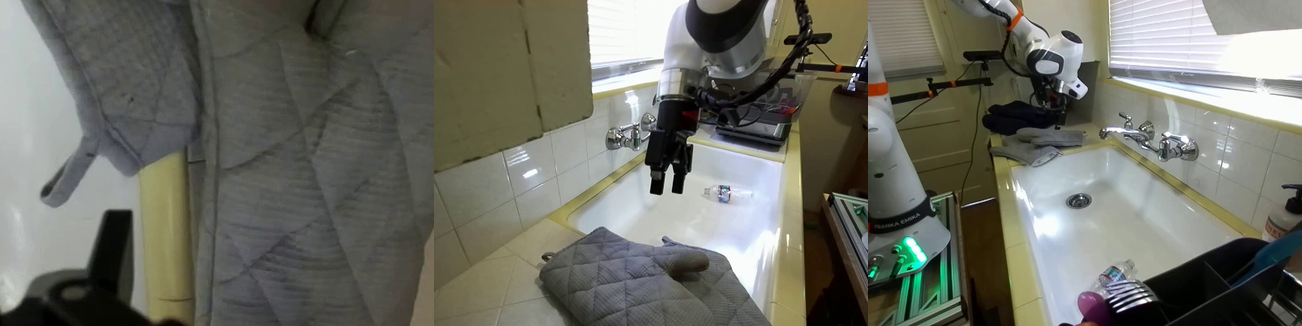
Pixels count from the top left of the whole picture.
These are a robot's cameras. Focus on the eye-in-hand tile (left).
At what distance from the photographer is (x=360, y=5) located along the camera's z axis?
263 millimetres

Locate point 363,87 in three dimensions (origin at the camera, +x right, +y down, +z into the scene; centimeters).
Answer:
(6.3, -3.3, 26.8)

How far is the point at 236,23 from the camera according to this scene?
244 mm

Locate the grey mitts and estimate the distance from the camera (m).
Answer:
(309, 180), 0.274 m

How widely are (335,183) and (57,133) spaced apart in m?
0.224

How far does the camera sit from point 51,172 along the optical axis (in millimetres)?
433

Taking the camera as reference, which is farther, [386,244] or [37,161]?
[37,161]

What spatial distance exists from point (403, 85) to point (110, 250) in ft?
0.615

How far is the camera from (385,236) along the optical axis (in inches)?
12.31

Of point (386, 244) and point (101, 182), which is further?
point (101, 182)

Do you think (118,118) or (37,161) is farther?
(37,161)

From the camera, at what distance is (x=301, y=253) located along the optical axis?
0.287 meters

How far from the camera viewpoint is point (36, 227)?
439 millimetres

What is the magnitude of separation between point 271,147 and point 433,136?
9.2 cm

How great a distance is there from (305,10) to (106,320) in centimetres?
21.4

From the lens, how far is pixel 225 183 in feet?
0.858

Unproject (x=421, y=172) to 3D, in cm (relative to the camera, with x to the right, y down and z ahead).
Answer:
(10.1, 0.5, 30.9)

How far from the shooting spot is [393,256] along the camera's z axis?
0.319 meters
